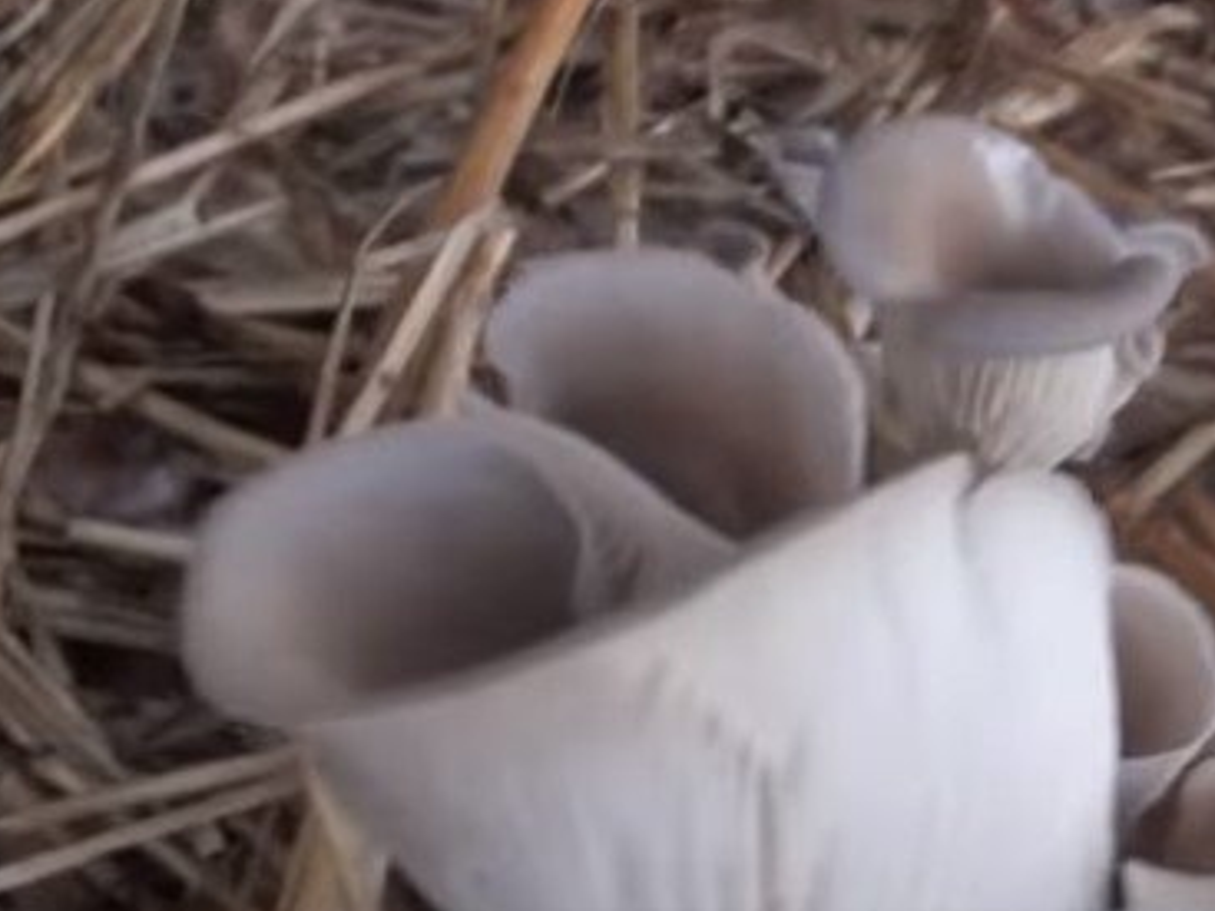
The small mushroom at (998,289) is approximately 40 mm in width.
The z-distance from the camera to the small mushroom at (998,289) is 531 mm.
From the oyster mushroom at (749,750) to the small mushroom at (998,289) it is 74 mm.
